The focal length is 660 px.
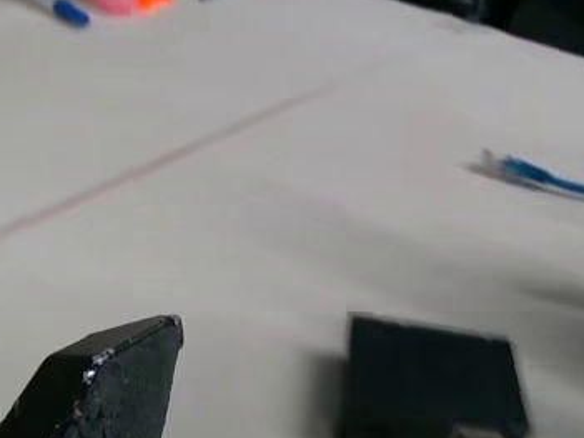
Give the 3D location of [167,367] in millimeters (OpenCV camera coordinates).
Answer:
(-18, 22, 97)

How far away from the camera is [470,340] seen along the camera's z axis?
0.635 feet

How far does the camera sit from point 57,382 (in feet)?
0.24

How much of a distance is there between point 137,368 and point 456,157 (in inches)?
12.19

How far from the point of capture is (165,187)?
296 millimetres

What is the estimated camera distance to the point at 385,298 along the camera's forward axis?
0.23 meters

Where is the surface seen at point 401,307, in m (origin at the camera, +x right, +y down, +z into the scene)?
(0.039, 0.031, 0.229)

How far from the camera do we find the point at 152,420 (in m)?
0.09

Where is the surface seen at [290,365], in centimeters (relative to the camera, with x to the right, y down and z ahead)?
(-0.1, 4.5, 19.8)

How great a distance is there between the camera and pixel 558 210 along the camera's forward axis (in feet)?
1.05

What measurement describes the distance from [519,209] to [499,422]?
0.559 feet

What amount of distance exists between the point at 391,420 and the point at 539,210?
0.19m

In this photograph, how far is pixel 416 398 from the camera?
6.77 inches

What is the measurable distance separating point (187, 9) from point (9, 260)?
0.41 metres

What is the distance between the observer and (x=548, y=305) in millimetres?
237

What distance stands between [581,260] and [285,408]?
162 mm

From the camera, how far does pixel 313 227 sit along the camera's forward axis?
277mm
